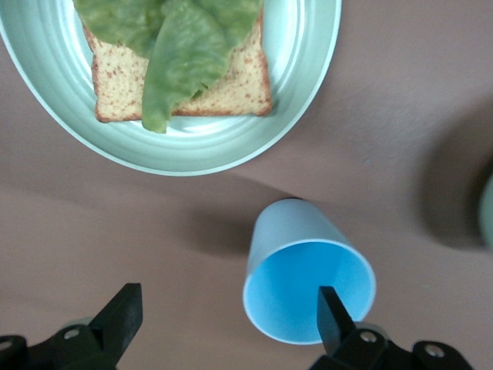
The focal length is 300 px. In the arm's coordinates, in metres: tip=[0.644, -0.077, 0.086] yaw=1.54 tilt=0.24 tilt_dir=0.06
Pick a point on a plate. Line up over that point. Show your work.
Plate: pixel (40, 30)
Where the gripper would land: (233, 227)
Gap right in the picture: about -0.113 m
Gap up in the picture: about 0.147 m
Picture right, in the arm's axes = (cos(yaw), sin(yaw)) = (cos(1.54), sin(1.54)) = (0.031, 1.000)
Picture up, in the arm's axes = (-sin(yaw), cos(yaw)) = (-1.000, 0.031)
Move = gap right * picture right + gap up * picture up = -0.113 * (0.031, 1.000) + 0.147 * (-1.000, 0.031) = (-0.151, -0.108) m
Target = tip + move = (0.644, -0.077) + (-0.151, -0.108) = (0.493, -0.185) m
Length of the move = sqrt((-0.151)^2 + (-0.108)^2) = 0.186 m
Lined up already (within 0.02 m)? 0.186 >= 0.02, so no
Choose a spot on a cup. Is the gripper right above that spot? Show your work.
Cup: pixel (300, 254)
Where the gripper would land: (233, 227)
Gap right in the picture: about 0.056 m
Gap up in the picture: about -0.024 m
Picture right, in the arm's axes = (cos(yaw), sin(yaw)) = (cos(1.54), sin(1.54)) = (0.031, 1.000)
Picture up, in the arm's axes = (-sin(yaw), cos(yaw)) = (-1.000, 0.031)
Move = gap right * picture right + gap up * picture up = 0.056 * (0.031, 1.000) + (-0.024) * (-1.000, 0.031) = (0.026, 0.055) m
Target = tip + move = (0.644, -0.077) + (0.026, 0.055) = (0.670, -0.022) m
Length of the move = sqrt(0.026^2 + 0.055^2) = 0.061 m
Lined up (within 0.02 m)? 0.061 >= 0.02, so no
